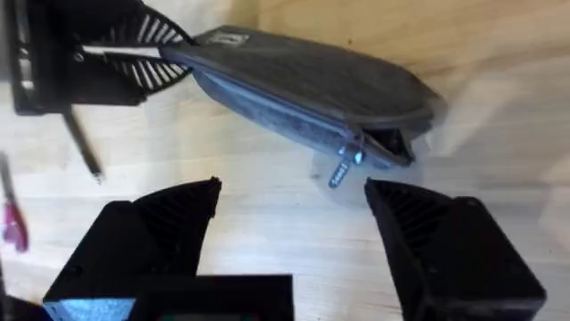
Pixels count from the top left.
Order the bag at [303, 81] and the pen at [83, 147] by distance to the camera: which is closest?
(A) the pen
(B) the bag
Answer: B
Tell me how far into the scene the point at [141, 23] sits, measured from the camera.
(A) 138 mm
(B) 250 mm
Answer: B
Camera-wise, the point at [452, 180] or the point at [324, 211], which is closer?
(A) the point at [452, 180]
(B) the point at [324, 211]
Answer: A
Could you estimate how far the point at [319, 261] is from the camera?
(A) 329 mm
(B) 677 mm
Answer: A
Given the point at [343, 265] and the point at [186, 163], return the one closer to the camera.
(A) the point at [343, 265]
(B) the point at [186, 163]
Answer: A
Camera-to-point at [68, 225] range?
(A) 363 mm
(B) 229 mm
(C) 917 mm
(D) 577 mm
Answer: D
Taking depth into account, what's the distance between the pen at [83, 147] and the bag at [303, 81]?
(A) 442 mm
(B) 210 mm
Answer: A
